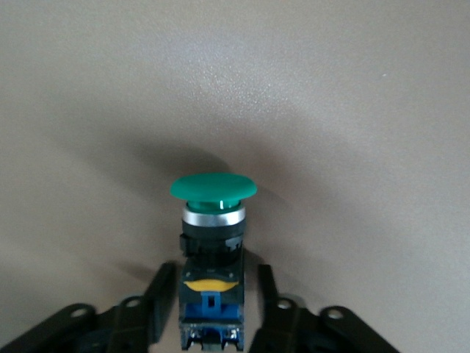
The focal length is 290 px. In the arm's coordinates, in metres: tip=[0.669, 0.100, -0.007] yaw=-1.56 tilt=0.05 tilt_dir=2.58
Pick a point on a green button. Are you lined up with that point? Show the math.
Green button: at (213, 188)
Spot straight below the gripper: (218, 281)
Gap right in the picture ~ 0.002 m
Gap up in the picture ~ 0.061 m
Picture right, in the arm's axes = (cos(yaw), sin(yaw)) = (cos(-1.56), sin(-1.56)) = (0.011, -1.000)
Picture up, in the arm's axes = (-sin(yaw), cos(yaw)) = (1.000, 0.011)
Move = gap right * picture right + gap up * picture up = 0.002 * (0.011, -1.000) + 0.061 * (1.000, 0.011) = (0.061, -0.001) m
Target = tip + move = (0.669, 0.100) + (0.061, -0.001) = (0.730, 0.099) m
Distance to move = sqrt(0.061**2 + (-0.001)**2) = 0.061 m
Lined up (within 0.02 m)? 0.061 >= 0.02, so no
